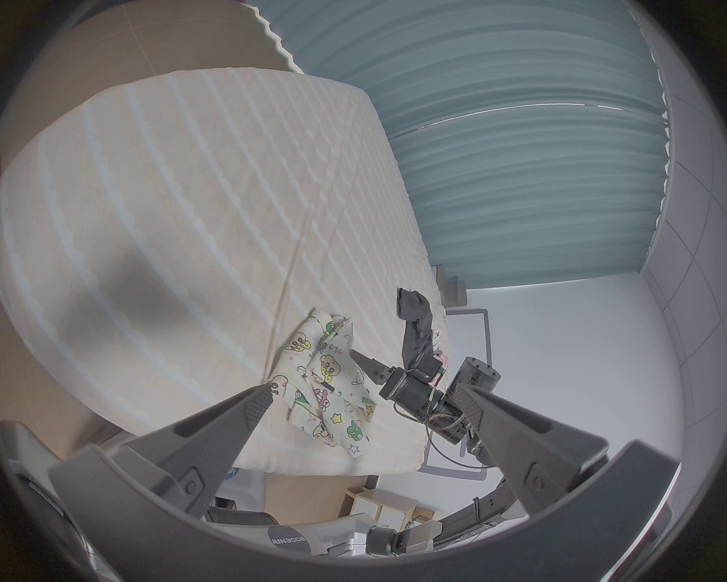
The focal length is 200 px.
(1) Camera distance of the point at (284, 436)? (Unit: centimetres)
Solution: The range from the camera to the point at (284, 436) is 29.2 centimetres.
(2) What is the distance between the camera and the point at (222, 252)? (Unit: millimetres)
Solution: From the lens, the point at (222, 252) is about 245 millimetres away.
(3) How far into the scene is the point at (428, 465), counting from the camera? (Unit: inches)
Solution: In this image, the depth of the point at (428, 465) is roughly 42.7 inches.
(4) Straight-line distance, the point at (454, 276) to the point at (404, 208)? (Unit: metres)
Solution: As the crow flies, the point at (454, 276) to the point at (404, 208) is 1.244 metres.
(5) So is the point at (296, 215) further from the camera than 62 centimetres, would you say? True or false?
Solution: False.
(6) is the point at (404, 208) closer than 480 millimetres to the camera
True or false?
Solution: False.
